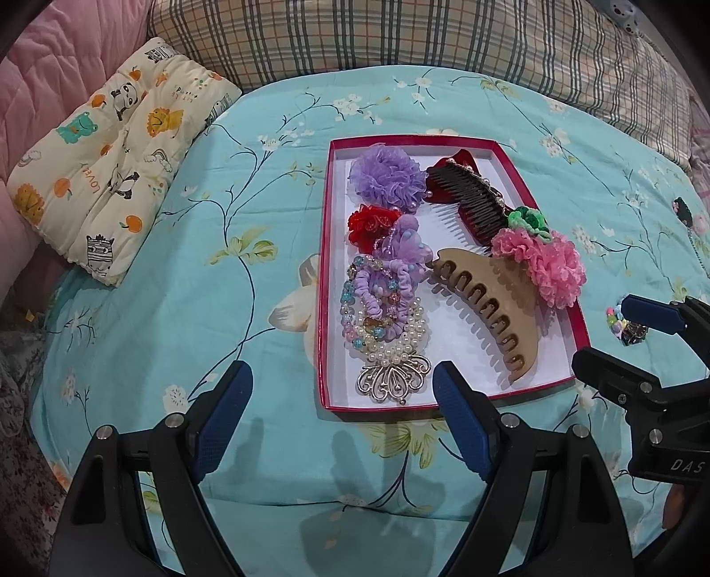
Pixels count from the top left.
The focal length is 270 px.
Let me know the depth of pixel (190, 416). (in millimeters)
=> about 73 mm
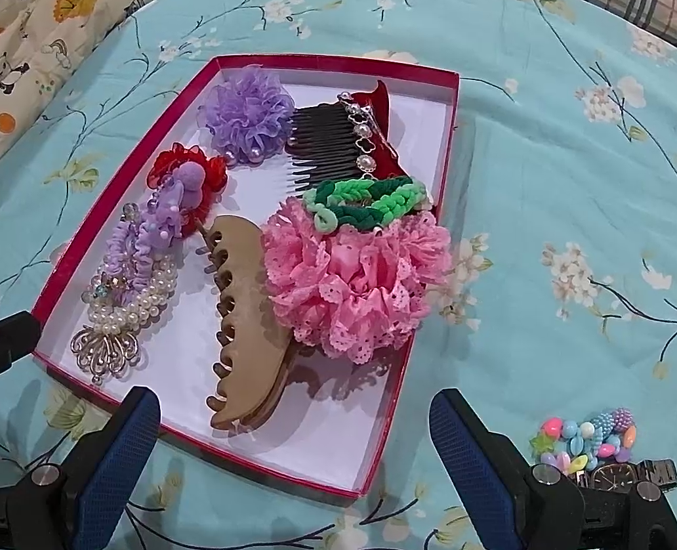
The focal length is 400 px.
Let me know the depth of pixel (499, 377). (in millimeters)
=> about 190 mm
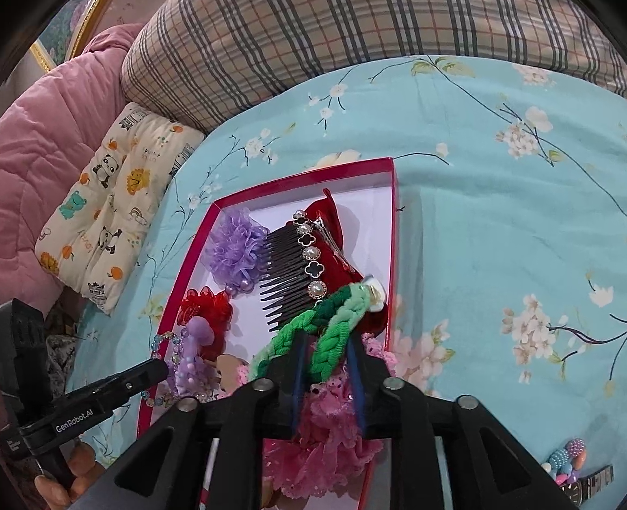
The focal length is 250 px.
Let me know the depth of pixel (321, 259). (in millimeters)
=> about 162 mm
